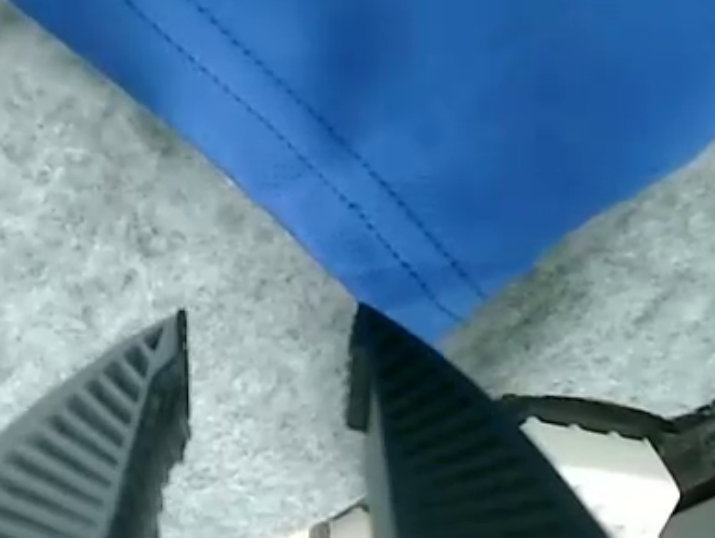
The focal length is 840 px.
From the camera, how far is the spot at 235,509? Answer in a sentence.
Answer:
In this image, the depth of the spot at 235,509 is roughly 21.6 centimetres.
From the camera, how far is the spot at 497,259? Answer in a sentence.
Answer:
In this image, the depth of the spot at 497,259 is roughly 17.6 centimetres.
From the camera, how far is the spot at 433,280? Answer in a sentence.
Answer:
In this image, the depth of the spot at 433,280 is roughly 17.3 centimetres.
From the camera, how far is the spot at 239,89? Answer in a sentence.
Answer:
In this image, the depth of the spot at 239,89 is roughly 13.0 centimetres.
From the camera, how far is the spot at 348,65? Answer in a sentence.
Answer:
In this image, the depth of the spot at 348,65 is roughly 13.4 centimetres.
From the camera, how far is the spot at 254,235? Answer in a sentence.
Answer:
In this image, the depth of the spot at 254,235 is roughly 15.7 centimetres.
